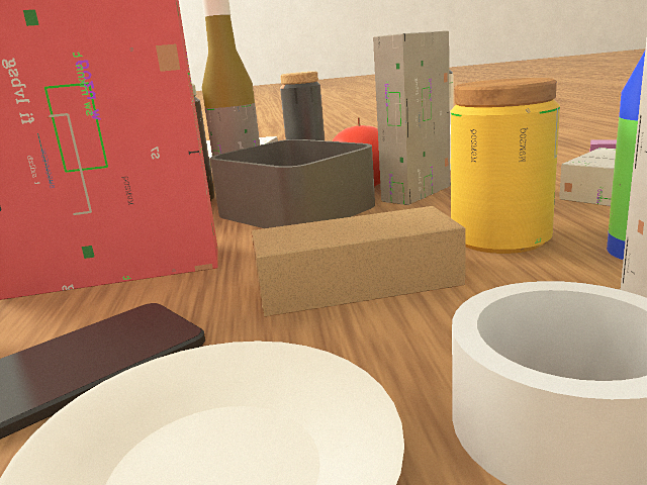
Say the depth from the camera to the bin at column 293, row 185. 51.4 centimeters.
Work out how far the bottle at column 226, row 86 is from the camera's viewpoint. 61.6 centimeters.
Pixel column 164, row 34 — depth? 39.7 centimeters.
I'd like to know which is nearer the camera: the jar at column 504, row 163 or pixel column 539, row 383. Pixel column 539, row 383.
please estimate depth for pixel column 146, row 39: 39.6 centimeters.
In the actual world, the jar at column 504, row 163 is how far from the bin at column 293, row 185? 19.6 centimeters.
